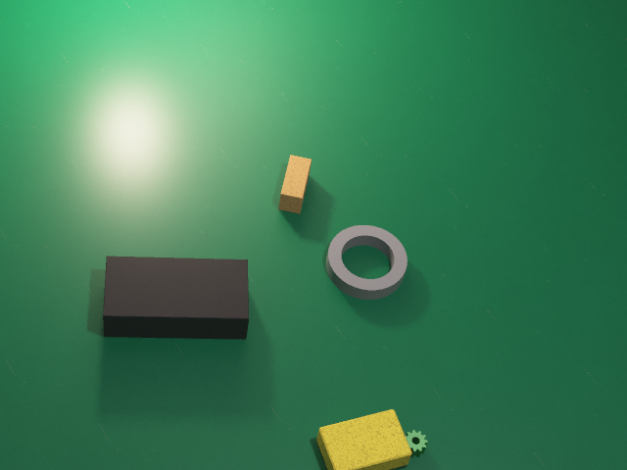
### Could you tell me the width of the box located at 175,298?
(A) 0.11 m
(B) 0.06 m
A

### teleop here, will the roll of tape fit between the pads at 0.06 m open?
(A) No
(B) Yes
A

### What's your best estimate of how long the box located at 175,298 is?
(A) 0.11 m
(B) 0.19 m
B

### What's the distance to the sponge located at 364,444 from the camera position?
(A) 0.87 m
(B) 1.59 m
(C) 2.90 m
(D) 5.28 m
B

